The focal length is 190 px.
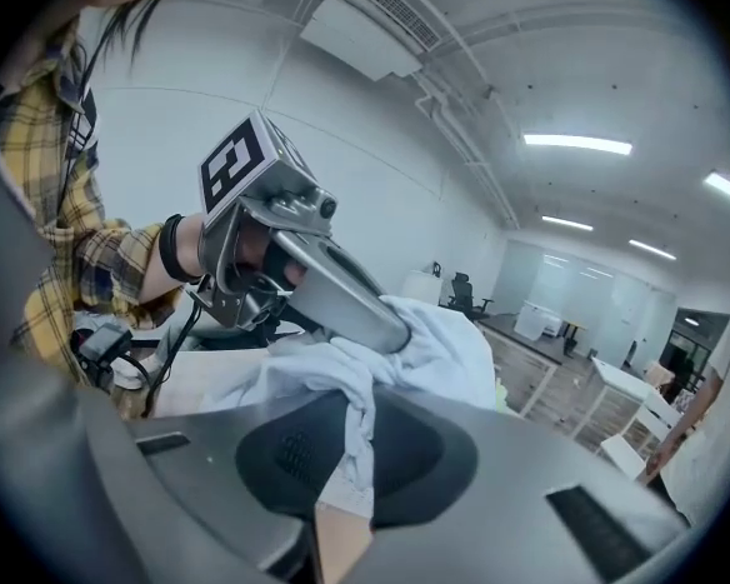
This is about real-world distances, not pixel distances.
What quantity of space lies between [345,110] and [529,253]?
205.94 inches

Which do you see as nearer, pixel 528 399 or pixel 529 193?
pixel 528 399

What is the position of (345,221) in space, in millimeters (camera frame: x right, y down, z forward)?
(-192, -690, 1770)

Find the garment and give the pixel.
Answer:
(431, 343)

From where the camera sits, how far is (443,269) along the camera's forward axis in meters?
3.026

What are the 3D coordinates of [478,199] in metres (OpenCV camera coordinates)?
(2.201, -1.789, 3.074)

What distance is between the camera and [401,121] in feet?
5.471

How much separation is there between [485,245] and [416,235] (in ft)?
8.277

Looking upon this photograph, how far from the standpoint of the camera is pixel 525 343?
46.68 inches

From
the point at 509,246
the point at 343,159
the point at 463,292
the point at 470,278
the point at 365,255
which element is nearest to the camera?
the point at 343,159

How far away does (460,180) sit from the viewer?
260.2cm

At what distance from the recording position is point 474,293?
4.177 meters

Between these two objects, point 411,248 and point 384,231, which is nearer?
point 384,231

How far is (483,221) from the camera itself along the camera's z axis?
11.255 ft

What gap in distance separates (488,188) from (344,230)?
274.0cm

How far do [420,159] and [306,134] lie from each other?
4.810 ft

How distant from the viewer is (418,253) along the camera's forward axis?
2.536 m

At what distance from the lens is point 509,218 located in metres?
3.621
